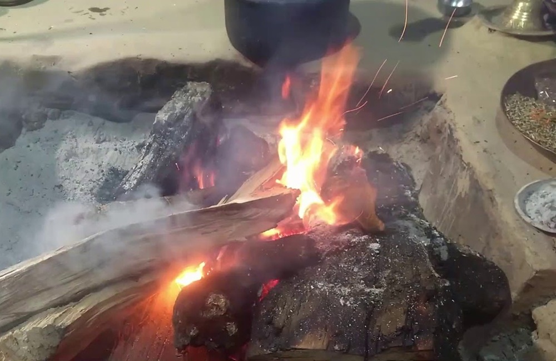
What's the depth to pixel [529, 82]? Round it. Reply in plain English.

Roughly 4 feet.

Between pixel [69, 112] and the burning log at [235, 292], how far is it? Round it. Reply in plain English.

Estimated: 2 feet.

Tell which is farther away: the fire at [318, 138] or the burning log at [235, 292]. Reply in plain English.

Farther: the fire

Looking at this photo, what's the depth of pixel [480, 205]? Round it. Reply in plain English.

Depth: 4 feet.

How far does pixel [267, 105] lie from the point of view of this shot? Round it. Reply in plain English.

4 feet or so.

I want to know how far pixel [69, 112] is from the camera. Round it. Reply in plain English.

About 5 feet from the camera.

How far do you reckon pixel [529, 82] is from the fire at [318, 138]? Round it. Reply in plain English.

My estimate is 1 foot.

